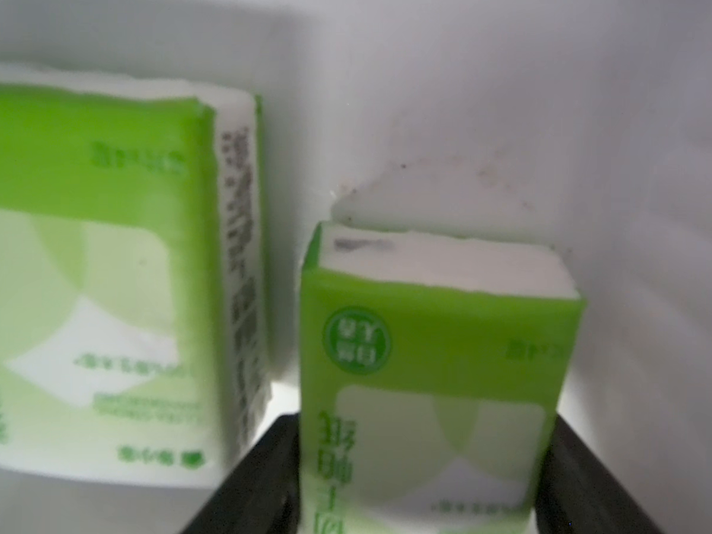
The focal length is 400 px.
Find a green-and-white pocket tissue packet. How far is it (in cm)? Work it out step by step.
Location: (435, 394)
Endpoints: (302, 390), (556, 416)
Span in the image = √((556 − 302)² + (416 − 390)²) = 255 px
True span ≈ 4.8 cm
Distance from the camera = focal length × true span / span in the image = 400 × 4.8 / 255 = 7.5 cm
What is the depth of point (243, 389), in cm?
9.0
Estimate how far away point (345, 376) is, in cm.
7.4
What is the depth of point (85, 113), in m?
0.064
